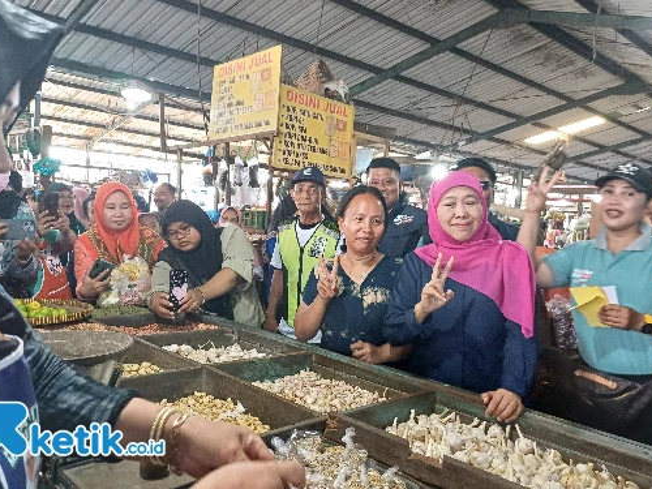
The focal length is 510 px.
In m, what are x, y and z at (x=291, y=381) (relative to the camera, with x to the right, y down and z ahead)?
(-0.17, 0.68, 2.55)

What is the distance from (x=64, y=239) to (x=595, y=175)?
21.2 meters

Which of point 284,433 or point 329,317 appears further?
point 329,317

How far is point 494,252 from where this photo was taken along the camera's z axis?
2381 millimetres

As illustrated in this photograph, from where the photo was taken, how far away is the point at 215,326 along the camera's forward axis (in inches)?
133

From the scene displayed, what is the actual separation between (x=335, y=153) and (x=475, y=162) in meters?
1.84

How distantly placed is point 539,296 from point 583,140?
15.0 m

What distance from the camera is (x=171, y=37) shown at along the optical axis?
318 inches

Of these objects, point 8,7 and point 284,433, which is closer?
point 8,7

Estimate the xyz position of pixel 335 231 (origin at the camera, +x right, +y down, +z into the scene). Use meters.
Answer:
(0.07, -0.10, 3.87)

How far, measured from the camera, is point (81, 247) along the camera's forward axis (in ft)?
11.8

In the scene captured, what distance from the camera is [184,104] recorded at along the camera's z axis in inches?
434

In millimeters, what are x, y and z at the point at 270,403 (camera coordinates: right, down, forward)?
(-227, 652, 2096)

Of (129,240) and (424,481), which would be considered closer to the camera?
(424,481)

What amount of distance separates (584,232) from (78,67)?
337 inches

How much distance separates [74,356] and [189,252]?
1.95 metres

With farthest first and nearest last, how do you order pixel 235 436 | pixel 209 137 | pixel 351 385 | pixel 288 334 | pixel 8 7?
pixel 209 137 → pixel 288 334 → pixel 351 385 → pixel 235 436 → pixel 8 7

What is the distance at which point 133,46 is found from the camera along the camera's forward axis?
801cm

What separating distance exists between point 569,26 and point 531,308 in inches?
329

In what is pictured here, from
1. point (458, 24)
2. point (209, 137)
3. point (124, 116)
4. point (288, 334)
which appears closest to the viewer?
point (288, 334)

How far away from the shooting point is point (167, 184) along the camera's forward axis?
24.0 feet

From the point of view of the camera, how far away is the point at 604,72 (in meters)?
10.7

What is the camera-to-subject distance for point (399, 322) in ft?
7.64
